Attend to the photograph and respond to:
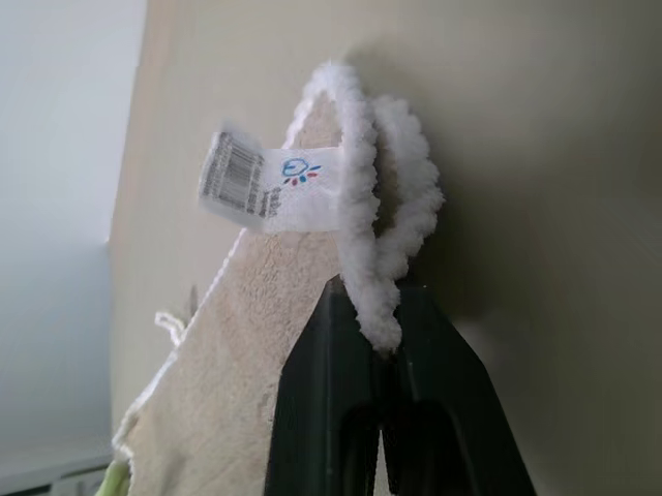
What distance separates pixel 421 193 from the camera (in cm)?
8.8

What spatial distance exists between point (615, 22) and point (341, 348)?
0.072 metres

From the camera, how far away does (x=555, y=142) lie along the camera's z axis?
0.249ft

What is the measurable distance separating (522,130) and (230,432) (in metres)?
0.132

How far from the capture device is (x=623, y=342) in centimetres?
6.8

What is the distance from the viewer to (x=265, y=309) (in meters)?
0.128

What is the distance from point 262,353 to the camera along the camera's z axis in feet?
0.413

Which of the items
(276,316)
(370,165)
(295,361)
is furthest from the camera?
(276,316)

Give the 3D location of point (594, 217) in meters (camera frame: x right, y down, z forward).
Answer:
(0.047, -0.005, 0.071)

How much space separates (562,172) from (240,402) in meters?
0.117

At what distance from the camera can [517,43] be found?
0.082 meters

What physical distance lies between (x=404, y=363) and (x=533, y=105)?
0.056 metres

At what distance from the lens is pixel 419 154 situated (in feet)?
0.300

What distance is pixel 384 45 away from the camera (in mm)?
111

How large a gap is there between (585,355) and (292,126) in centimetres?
10.6

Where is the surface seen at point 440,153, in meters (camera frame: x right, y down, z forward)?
(0.026, -0.021, 0.092)

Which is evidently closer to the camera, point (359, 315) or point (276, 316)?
point (359, 315)

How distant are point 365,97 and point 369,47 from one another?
1.9 cm

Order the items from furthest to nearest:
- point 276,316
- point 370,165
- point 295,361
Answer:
point 276,316, point 370,165, point 295,361

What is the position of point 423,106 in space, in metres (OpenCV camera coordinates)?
(0.023, -0.033, 0.096)

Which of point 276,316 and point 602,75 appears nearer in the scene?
point 602,75

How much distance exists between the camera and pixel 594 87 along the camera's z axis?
0.071 metres

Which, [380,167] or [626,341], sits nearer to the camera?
[626,341]
